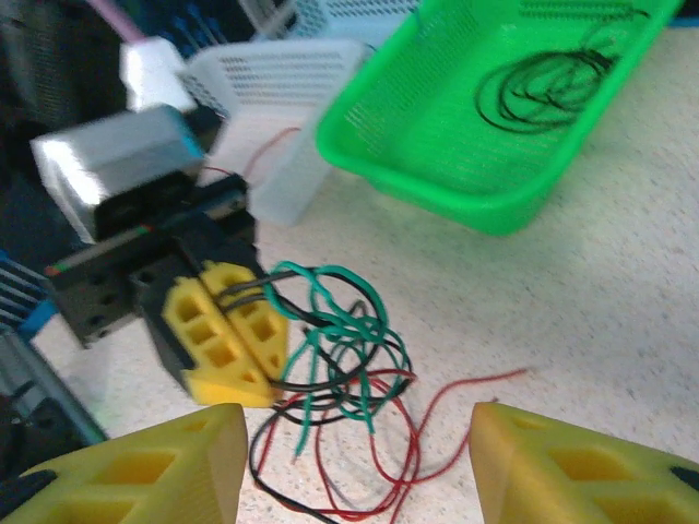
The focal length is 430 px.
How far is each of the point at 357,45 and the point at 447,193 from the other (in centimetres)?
27.1

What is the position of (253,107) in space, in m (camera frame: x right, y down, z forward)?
(-0.162, -0.266, 0.712)

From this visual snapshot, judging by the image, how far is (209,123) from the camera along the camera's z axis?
148mm

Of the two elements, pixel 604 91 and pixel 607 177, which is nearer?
pixel 604 91

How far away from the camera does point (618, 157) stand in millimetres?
414

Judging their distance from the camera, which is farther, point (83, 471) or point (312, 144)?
point (312, 144)

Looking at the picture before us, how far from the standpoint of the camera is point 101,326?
0.192m

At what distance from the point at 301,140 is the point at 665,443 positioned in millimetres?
408

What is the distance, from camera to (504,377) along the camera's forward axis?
35.1cm

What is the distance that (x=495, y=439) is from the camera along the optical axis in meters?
0.078

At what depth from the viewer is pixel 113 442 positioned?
0.238 feet

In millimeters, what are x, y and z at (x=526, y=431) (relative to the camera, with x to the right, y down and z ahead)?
(31, 29, 75)

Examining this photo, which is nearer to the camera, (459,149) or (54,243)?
(459,149)

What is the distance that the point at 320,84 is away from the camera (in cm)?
59.8

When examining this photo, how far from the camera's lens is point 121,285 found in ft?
0.602

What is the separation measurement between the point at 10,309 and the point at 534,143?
80.4cm

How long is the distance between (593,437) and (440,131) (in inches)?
19.45
